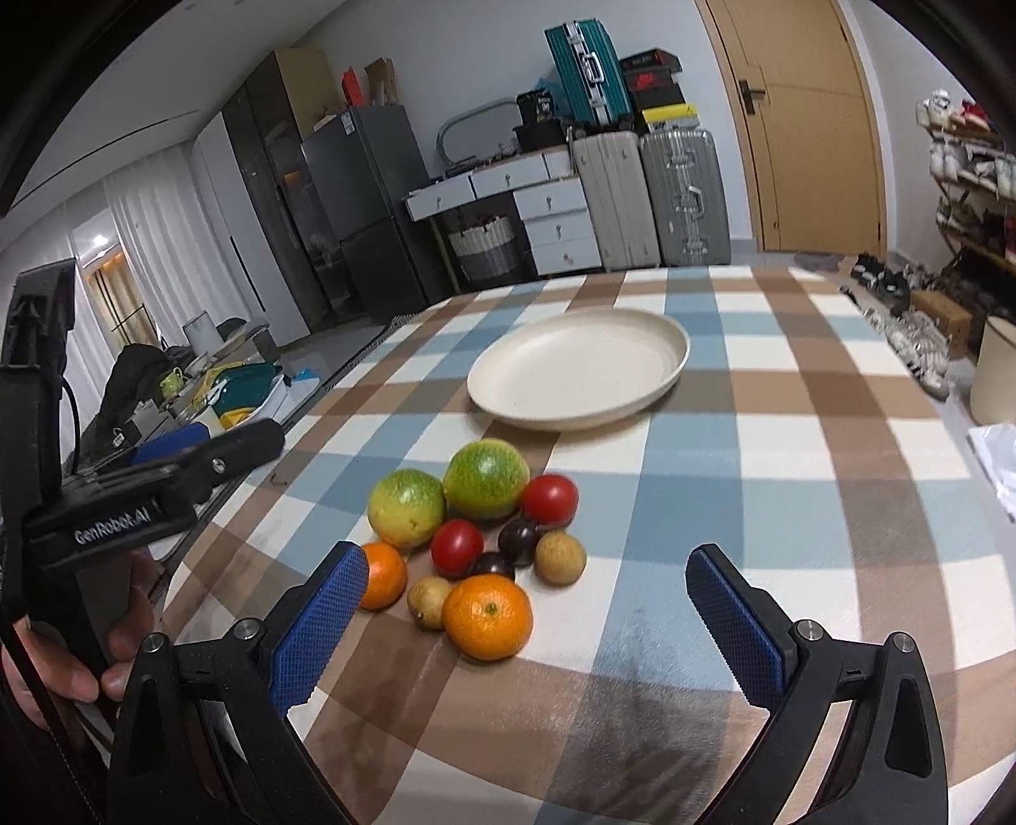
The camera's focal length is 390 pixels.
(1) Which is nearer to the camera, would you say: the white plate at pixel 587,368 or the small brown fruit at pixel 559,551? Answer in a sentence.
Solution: In this photo, of the white plate at pixel 587,368 and the small brown fruit at pixel 559,551, the one closer to the camera is the small brown fruit.
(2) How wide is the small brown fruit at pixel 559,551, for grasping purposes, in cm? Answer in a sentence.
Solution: For the small brown fruit at pixel 559,551, the width is 2.6 cm.
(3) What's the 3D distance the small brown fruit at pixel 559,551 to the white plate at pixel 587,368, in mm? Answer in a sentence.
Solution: distance from the small brown fruit at pixel 559,551 to the white plate at pixel 587,368 is roughly 210 mm
